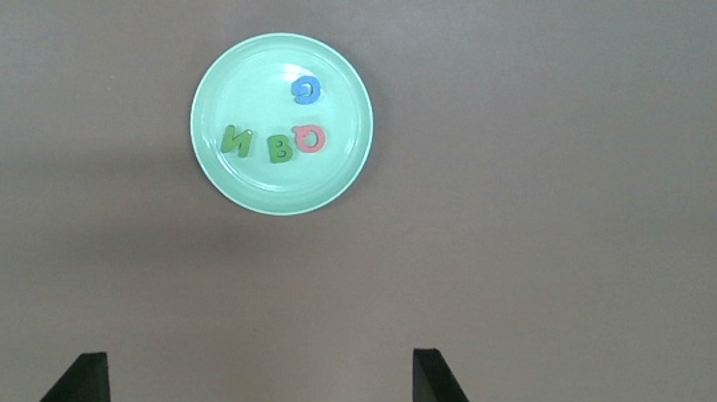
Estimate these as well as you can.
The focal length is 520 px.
Report the depth value at the green plate at pixel 281,109. -> 57.7 centimetres
Please check if the fingers are aligned to the green letter at pixel 231,143 within 3 centimetres. -> no
What's the planar correction from the current tool axis to the green plate at pixel 281,109? -> right: 0.0 centimetres, up: 8.1 centimetres
How far off is the green letter at pixel 231,143 from whoever took this picture? -> 58.2 centimetres
